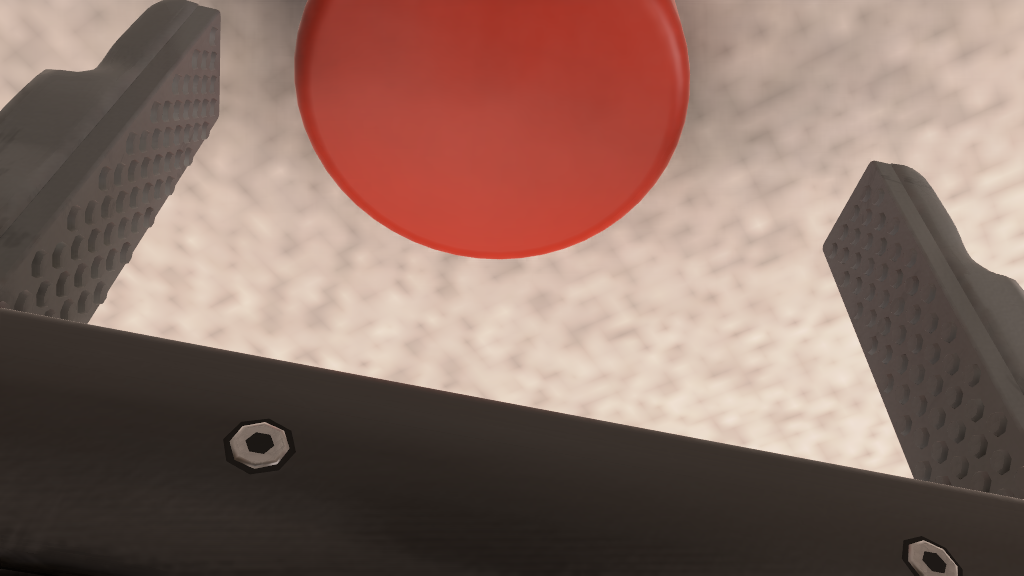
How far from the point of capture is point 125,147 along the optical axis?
109 millimetres

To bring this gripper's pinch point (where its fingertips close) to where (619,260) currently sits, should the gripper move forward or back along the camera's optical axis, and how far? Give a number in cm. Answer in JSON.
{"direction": "forward", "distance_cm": 4.6}

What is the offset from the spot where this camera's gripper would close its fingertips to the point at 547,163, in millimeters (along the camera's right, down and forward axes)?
(1, 3, 7)

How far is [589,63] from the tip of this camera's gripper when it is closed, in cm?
1.4

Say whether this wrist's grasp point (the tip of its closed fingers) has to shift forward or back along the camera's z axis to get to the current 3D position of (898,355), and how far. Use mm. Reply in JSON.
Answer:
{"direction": "back", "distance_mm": 22}

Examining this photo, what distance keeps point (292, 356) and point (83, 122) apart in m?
0.12

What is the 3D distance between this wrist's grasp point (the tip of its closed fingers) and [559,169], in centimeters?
1.0

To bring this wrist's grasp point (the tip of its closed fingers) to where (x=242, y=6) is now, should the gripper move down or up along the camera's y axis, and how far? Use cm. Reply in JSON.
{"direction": "up", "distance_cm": 2.7}

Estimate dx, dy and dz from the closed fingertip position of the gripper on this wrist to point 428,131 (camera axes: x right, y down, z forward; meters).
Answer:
(-0.021, -0.002, 0.004)

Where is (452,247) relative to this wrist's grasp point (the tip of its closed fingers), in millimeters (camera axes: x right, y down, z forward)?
(-18, 18, 20)

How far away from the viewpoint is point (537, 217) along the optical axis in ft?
0.54

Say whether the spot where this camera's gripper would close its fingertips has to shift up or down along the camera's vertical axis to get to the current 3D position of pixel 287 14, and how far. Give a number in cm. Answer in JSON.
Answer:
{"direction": "up", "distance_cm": 2.5}

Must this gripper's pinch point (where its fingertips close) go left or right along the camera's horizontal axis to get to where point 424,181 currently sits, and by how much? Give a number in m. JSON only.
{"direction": "left", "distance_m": 0.022}

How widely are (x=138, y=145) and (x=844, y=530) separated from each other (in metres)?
0.09

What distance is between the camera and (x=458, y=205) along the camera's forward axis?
0.16 metres

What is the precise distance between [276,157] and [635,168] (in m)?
0.08

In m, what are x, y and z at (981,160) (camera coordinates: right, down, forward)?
(0.095, -0.026, 0.176)

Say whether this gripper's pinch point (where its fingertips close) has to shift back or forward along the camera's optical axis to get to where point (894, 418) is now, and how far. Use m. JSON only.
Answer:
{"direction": "back", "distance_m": 0.023}

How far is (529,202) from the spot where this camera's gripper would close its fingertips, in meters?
0.02

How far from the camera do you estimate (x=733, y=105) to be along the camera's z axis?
0.560 ft
